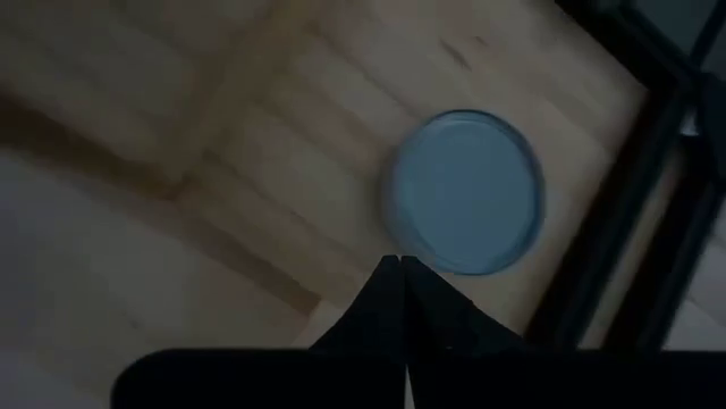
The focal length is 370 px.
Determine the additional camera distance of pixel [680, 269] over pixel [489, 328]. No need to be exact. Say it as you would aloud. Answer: Sixteen centimetres.
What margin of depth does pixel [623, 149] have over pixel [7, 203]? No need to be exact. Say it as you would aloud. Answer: Nine centimetres.
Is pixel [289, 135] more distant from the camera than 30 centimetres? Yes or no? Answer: No.
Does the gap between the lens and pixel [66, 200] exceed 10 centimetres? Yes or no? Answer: Yes.
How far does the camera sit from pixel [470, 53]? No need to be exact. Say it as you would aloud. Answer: Twenty-three centimetres.
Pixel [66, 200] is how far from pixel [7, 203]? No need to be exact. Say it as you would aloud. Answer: Two centimetres.
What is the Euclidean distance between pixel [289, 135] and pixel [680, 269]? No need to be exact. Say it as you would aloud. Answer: Twenty-five centimetres.
